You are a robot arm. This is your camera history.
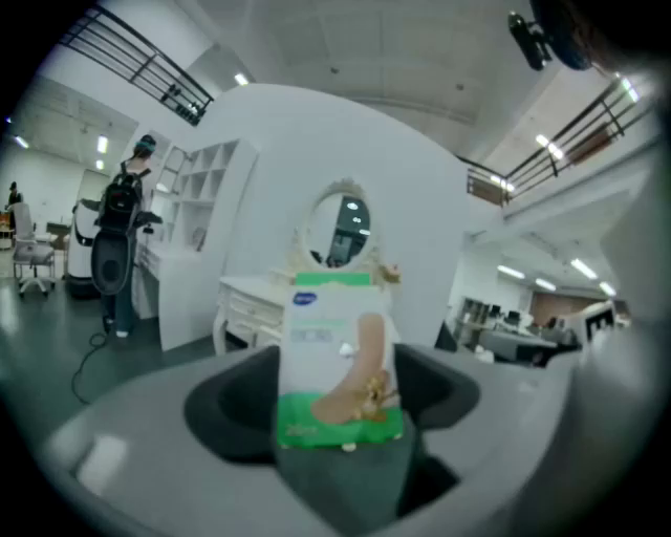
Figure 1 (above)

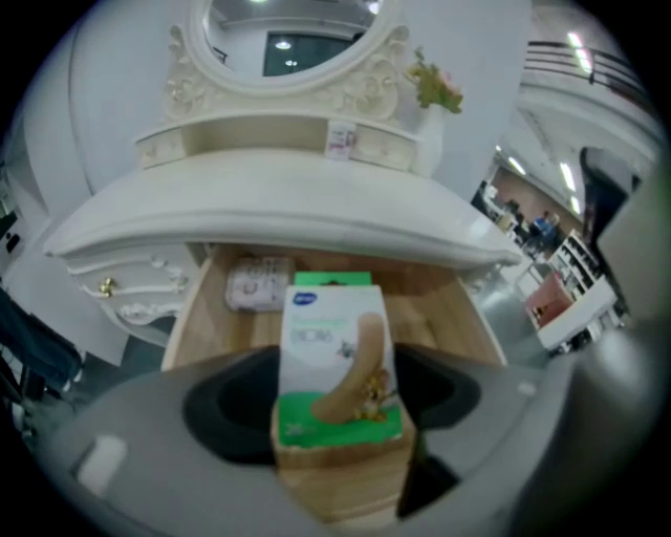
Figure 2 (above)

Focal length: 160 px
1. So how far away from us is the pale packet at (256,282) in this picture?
about 17.0 centimeters
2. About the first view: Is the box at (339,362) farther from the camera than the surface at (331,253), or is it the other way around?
the surface at (331,253)
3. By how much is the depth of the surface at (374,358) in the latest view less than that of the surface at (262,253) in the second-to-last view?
113.6 centimeters
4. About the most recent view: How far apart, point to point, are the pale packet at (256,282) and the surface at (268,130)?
about 38.4 centimeters
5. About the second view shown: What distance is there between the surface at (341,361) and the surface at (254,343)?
about 12.7 centimeters
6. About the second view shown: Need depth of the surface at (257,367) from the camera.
about 6.1 centimeters
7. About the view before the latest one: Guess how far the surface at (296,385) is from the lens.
about 7.4 centimeters
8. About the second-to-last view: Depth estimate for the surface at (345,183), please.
about 101.6 centimeters
